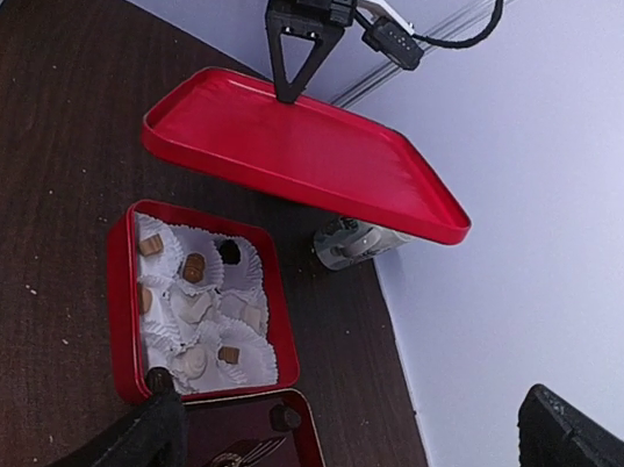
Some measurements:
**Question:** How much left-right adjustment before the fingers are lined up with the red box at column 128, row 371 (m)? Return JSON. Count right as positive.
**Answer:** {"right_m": -0.178}

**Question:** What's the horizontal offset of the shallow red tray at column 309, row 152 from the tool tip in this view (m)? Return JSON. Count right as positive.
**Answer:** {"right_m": -0.025}

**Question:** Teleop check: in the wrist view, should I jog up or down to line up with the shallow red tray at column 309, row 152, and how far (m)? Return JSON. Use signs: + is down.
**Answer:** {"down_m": -0.017}

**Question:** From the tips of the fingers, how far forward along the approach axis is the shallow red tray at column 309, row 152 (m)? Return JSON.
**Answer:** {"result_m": 0.182}

